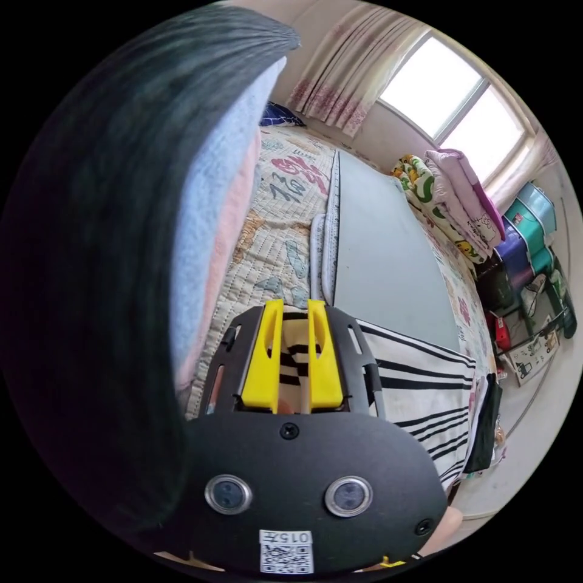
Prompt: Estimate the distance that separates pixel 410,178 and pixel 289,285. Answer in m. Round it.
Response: That's roughly 1.38 m.

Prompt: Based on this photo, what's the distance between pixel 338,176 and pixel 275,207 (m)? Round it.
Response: Estimated: 0.39 m.

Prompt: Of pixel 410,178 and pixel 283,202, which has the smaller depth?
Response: That would be pixel 283,202.

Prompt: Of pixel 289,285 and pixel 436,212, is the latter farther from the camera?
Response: yes

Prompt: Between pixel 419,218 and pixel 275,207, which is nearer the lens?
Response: Pixel 275,207.

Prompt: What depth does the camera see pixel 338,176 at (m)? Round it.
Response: It's about 0.54 m away.

